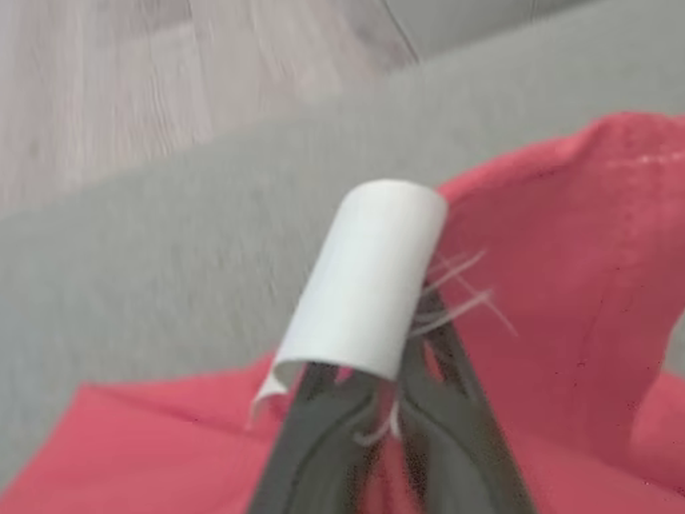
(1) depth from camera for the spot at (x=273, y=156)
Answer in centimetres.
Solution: 28.1 cm.
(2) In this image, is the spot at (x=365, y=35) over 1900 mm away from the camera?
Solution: No.
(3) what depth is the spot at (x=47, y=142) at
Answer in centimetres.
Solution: 94.6 cm.
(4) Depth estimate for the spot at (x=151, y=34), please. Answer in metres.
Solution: 1.059 m.
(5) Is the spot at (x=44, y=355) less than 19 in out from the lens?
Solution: Yes.
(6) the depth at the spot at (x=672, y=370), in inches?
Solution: 7.0 in.
